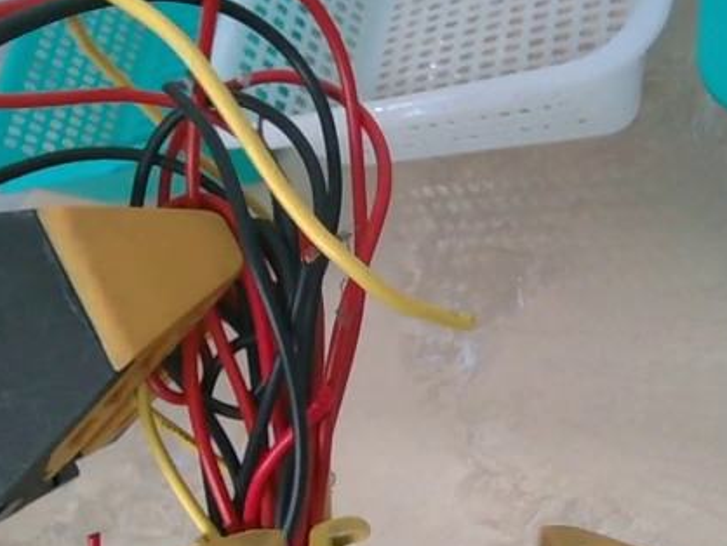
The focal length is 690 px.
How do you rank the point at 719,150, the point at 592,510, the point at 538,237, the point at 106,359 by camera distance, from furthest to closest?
1. the point at 538,237
2. the point at 719,150
3. the point at 592,510
4. the point at 106,359

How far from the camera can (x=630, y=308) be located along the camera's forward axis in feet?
1.089

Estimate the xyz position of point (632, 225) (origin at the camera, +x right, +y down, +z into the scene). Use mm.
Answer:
(139, -25, 347)

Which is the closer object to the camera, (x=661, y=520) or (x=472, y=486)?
(x=661, y=520)

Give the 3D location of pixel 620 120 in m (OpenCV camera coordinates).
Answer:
(0.132, -0.078, 0.349)

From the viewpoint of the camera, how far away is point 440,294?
1.307 feet

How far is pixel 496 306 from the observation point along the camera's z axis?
375 millimetres

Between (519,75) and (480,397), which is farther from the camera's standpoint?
(480,397)

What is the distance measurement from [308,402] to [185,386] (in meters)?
0.035

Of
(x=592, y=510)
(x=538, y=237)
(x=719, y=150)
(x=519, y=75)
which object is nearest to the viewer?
(x=519, y=75)

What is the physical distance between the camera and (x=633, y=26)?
0.265m

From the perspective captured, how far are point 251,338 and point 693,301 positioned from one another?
0.242m

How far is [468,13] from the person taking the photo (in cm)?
45.6

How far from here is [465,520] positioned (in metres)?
0.341

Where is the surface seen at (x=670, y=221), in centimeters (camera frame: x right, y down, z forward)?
(15.4, -2.6, 33.6)

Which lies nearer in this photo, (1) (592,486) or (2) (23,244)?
(2) (23,244)

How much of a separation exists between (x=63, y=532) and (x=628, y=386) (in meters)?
0.426

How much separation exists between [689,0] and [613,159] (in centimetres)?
9.9

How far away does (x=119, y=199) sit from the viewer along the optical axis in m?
0.591

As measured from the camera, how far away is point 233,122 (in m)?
0.115

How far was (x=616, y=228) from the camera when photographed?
1.153ft

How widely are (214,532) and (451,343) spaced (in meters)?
0.248

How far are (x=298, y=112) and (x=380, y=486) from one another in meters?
0.239
